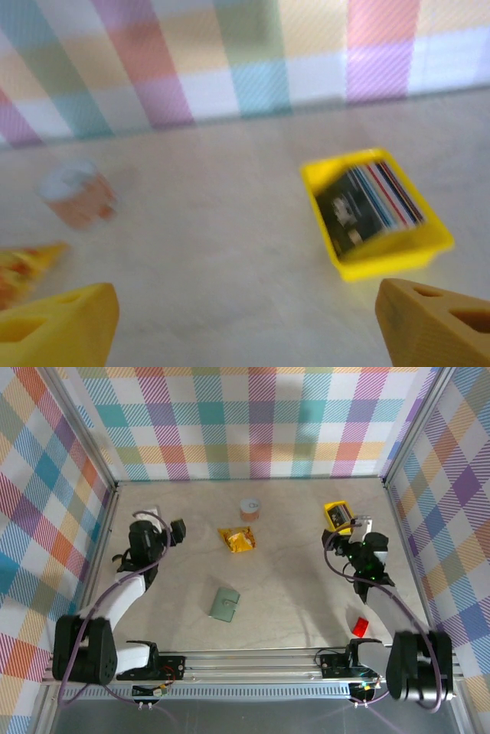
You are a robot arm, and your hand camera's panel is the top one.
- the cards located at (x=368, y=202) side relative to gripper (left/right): right
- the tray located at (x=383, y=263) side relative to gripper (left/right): right
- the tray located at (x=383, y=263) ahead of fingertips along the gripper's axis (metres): 0.127
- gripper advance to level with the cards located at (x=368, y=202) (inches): 6.9
